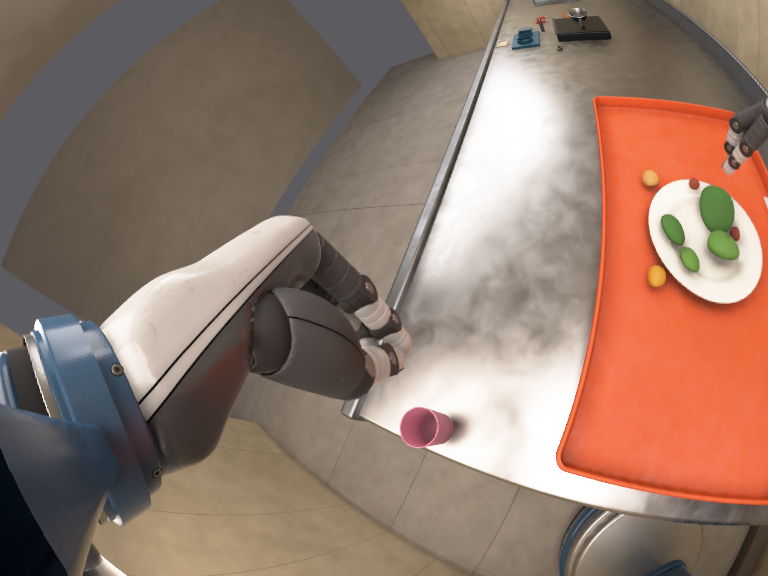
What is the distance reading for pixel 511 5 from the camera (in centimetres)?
128.5

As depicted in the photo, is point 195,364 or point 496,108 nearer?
point 195,364

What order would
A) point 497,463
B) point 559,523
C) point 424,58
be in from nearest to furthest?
point 497,463 → point 559,523 → point 424,58

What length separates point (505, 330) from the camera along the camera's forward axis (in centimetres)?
49.8

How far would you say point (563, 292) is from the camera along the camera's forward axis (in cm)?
46.3

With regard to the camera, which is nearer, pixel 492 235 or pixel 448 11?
pixel 492 235

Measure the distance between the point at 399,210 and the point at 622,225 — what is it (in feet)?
6.23

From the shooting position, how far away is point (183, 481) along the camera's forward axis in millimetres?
828

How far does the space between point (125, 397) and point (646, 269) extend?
0.63 m

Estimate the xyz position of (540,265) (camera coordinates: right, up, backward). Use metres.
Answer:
(0.305, 0.044, -0.511)

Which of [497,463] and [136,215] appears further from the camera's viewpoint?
[136,215]

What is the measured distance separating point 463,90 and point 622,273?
10.278 ft

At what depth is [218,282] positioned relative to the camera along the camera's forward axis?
0.279 ft

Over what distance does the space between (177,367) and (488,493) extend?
1437mm

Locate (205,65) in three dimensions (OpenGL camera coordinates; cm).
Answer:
(-228.8, 285.2, -246.2)

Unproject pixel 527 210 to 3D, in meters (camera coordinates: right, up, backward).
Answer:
(0.319, 0.172, -0.579)

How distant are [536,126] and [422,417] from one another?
808 mm

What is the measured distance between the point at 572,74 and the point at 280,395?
8.331 feet

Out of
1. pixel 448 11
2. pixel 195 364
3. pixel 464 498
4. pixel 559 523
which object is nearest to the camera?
pixel 195 364

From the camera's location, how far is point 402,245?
6.685 ft

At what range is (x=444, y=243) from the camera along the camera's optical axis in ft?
2.19

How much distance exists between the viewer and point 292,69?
3.44 metres

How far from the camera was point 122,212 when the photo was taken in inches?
86.22
